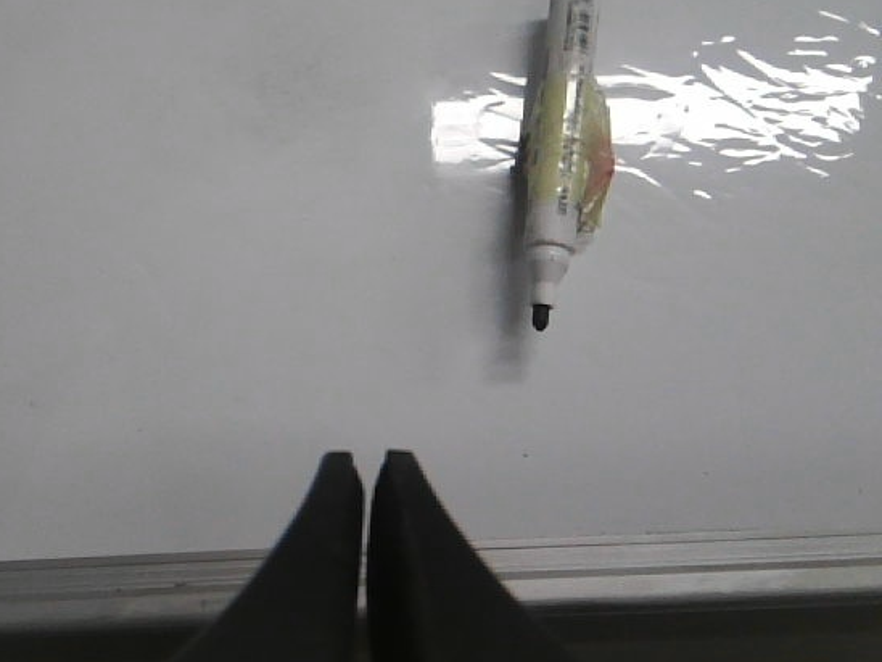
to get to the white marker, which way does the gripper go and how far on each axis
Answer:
6 cm right, 3 cm up, 15 cm forward
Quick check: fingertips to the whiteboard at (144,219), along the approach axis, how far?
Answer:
16 cm
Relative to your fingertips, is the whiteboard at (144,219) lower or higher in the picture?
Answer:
higher
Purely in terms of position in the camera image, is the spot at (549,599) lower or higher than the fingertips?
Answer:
lower
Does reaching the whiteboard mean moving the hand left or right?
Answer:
left
